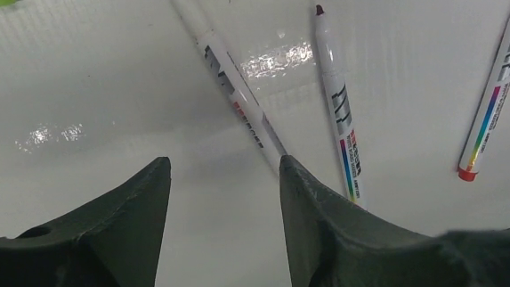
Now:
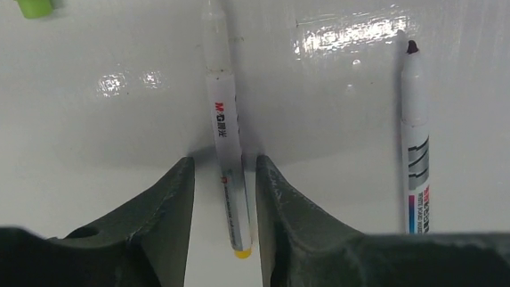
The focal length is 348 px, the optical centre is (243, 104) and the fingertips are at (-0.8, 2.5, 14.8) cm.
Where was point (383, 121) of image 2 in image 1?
[308, 74]
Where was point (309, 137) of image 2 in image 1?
[252, 97]
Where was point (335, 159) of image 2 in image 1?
[277, 115]
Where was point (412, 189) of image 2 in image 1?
[341, 133]
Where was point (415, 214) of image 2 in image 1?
[347, 157]
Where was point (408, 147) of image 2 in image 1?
[331, 95]
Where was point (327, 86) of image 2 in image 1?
[260, 50]
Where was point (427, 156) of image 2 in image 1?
[347, 101]
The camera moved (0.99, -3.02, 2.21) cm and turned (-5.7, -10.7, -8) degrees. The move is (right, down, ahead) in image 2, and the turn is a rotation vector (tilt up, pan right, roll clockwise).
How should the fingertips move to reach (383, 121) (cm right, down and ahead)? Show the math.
Same point in image 1: (308, 74)
Lens distortion: small
With the camera's turn undone = (308, 74) rotated by (5.7, 10.7, 8) degrees = (386, 51)
Shift in y = 51 - 121 = -70 px
Pixels from centre = 51 - 104 = -53 px
Depth = (focal length * move down - pixels from centre * move ahead) / shift = (348 * (-3.02) - (-53) * 2.21) / (-70) = (-1050.96 - (-117.13)) / (-70) = -933.83 / (-70) = 13.3 cm
Right of the camera = (x - centre x) * depth / focal length = (383 - 243) * 13.3 / 348 = 5.4 cm
Down from the camera = (y - centre y) * depth / focal length = (121 - 104) * 13.3 / 348 = 0.6 cm
From the fingertips = (right, down, depth) - fingertips = (5.4, 0.6, 13.3) - (-0.8, 2.5, 14.8) = (6.2, -1.9, -1.5) cm
Between the fingers? no
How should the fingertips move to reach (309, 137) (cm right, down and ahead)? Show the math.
Same point in image 1: (252, 97)
Lens distortion: small
With the camera's turn undone = (252, 97) rotated by (5.7, 10.7, 8) degrees = (322, 68)
Shift in y = 68 - 137 = -69 px
Pixels from centre = 68 - 104 = -36 px
Depth = (focal length * move down - pixels from centre * move ahead) / shift = (348 * (-3.02) - (-36) * 2.21) / (-69) = (-1050.96 - (-79.56)) / (-69) = -971.4 / (-69) = 14.1 cm
Right of the camera = (x - centre x) * depth / focal length = (309 - 243) * 14.1 / 348 = 2.7 cm
Down from the camera = (y - centre y) * depth / focal length = (137 - 104) * 14.1 / 348 = 1.3 cm
From the fingertips = (right, down, depth) - fingertips = (2.7, 1.3, 14.1) - (-0.8, 2.5, 14.8) = (3.5, -1.2, -0.7) cm
Between the fingers? maybe
